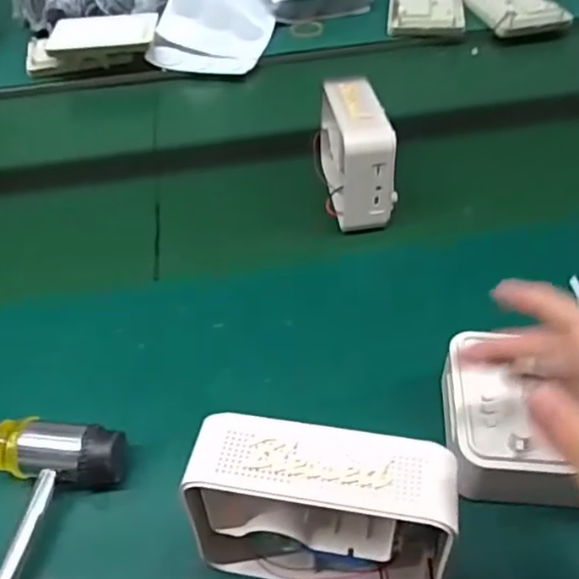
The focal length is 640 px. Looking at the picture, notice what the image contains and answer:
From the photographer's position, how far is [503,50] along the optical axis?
82.9cm

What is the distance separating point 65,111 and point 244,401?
2.026 ft

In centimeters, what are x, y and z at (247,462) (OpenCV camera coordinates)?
(-1.9, 7.9, 29.3)

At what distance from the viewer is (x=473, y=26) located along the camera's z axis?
0.844 m

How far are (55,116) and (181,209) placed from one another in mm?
388

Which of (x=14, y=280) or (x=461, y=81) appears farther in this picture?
(x=461, y=81)

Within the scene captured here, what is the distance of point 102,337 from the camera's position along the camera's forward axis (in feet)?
1.585

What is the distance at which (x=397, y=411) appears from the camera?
40.5cm

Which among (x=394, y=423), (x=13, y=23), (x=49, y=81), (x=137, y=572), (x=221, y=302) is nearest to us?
(x=137, y=572)

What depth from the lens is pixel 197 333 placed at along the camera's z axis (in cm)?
47.6

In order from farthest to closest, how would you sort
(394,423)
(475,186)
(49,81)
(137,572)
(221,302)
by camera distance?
(49,81) → (475,186) → (221,302) → (394,423) → (137,572)

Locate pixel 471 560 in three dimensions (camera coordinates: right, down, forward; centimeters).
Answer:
(10.1, 15.1, 35.8)

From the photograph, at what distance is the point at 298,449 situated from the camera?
0.297 m

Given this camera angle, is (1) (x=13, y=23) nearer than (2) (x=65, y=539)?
No

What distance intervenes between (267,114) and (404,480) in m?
0.642

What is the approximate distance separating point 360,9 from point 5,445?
2.491 ft

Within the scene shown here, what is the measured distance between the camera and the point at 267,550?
1.049ft

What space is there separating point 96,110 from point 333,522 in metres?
0.722

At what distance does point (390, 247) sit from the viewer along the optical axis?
21.68 inches

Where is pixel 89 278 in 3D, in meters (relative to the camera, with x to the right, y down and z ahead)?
(-0.172, -0.010, 0.547)

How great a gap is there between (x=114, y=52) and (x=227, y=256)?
0.394m

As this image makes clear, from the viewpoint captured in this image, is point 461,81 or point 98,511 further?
point 461,81

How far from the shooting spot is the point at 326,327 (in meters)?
0.466
